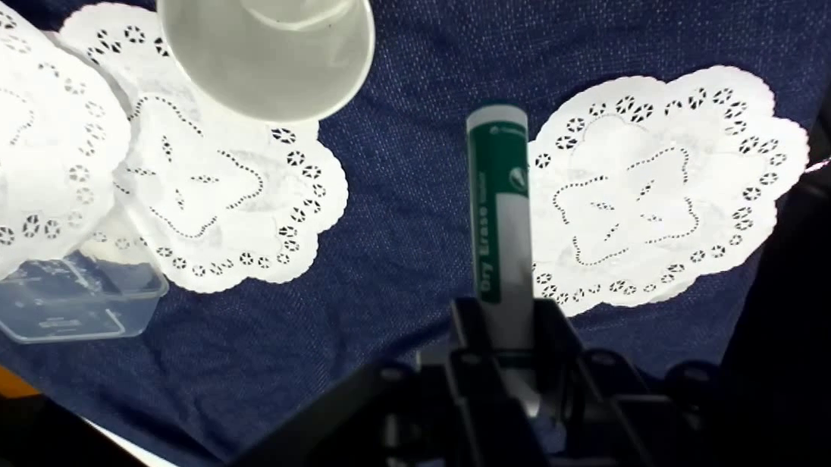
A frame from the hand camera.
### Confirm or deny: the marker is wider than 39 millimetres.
No.

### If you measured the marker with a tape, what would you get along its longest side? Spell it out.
Seventy-five millimetres.

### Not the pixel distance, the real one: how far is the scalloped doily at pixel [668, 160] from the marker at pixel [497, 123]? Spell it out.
Two hundred ninety-seven millimetres.

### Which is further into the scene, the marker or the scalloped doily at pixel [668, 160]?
The scalloped doily.

